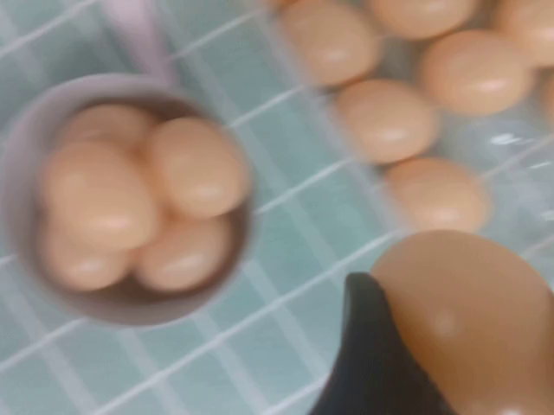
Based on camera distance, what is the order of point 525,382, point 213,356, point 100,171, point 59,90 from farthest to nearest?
point 213,356
point 59,90
point 100,171
point 525,382

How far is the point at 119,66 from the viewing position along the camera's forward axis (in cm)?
28.6

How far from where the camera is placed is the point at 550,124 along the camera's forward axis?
0.29m

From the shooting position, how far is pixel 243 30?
0.29 metres

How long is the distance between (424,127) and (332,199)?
0.06 metres

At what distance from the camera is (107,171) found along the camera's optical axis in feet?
0.70

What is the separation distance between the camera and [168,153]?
22.5 cm

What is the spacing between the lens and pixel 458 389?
0.331 feet

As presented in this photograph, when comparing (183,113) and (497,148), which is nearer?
(183,113)

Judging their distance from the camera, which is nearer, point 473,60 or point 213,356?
point 473,60

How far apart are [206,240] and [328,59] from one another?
10.5 cm

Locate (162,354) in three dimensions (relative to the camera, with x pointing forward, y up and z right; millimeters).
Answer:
(285, -77, -58)

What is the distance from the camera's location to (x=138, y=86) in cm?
24.7

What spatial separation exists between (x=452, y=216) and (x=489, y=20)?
10.3cm

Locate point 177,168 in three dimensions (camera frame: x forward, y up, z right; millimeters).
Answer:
(225, 20, -40)

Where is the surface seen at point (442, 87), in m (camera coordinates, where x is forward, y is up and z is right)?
(0.263, 0.063, 0.086)

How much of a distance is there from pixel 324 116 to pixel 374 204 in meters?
0.06

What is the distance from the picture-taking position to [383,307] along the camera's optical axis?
9.6 centimetres

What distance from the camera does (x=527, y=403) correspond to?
99mm

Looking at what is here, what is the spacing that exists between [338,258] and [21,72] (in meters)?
0.20

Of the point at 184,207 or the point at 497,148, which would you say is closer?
the point at 184,207

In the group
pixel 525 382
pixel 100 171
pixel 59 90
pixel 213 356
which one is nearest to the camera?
pixel 525 382
